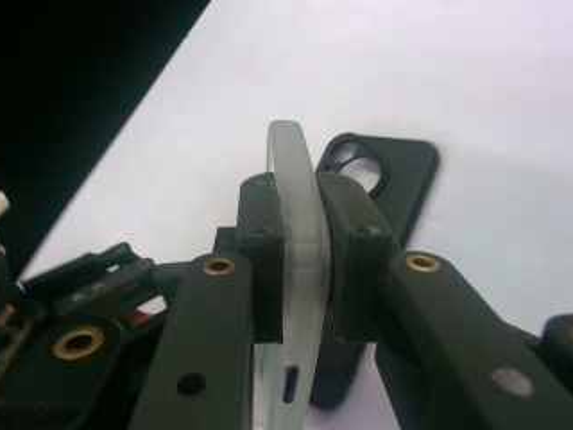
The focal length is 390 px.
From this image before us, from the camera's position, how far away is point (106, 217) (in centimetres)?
40.3

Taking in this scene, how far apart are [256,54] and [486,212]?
0.28 metres

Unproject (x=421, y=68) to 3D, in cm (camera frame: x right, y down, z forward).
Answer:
(9.4, -10.2, 27.6)

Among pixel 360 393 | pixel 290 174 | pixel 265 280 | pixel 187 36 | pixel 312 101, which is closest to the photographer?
pixel 265 280

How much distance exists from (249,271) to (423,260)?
0.03m

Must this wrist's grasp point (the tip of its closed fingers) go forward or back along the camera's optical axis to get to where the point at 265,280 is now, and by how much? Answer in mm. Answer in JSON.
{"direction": "back", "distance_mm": 34}

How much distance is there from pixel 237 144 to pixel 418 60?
0.16 m

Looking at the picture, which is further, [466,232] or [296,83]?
[296,83]

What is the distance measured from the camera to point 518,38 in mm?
246

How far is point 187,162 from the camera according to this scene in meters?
0.37

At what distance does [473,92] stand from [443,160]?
0.05 metres

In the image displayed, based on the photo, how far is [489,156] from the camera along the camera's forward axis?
0.728 ft

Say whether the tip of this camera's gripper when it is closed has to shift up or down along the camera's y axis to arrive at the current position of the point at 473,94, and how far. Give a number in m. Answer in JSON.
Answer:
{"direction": "up", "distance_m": 0.081}

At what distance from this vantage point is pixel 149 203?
375mm

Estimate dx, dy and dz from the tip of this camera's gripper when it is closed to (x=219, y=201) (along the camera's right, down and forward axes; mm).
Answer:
(-60, -18, 210)

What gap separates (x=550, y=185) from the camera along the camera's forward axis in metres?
0.20

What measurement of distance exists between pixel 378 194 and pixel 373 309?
6.34 inches

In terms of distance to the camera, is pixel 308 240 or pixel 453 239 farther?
pixel 453 239

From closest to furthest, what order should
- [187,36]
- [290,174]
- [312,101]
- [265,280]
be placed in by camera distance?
[265,280], [290,174], [312,101], [187,36]

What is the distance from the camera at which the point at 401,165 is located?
0.24 metres

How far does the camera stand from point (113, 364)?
5.5 cm

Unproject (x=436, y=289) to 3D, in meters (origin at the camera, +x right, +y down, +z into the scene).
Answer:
(0.026, 0.013, 0.068)

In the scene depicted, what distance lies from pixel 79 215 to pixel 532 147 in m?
0.43

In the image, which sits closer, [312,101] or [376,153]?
[376,153]

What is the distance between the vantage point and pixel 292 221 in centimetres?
9.3

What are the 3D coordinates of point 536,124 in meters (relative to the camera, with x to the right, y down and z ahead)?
(0.136, -0.049, 0.217)

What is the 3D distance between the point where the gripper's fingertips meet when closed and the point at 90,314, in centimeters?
11.3
